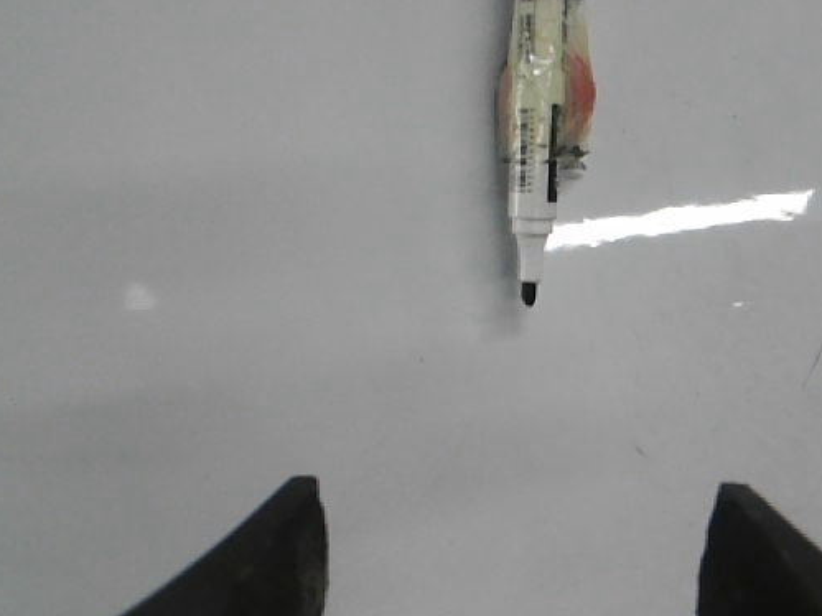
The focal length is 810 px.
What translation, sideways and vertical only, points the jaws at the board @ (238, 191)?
left 3.3 inches / up 0.7 inches

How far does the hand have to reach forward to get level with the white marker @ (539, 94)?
5.5 inches

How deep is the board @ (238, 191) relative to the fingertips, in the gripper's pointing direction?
6.0 inches

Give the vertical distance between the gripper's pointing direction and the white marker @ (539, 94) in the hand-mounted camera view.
up 1.9 inches

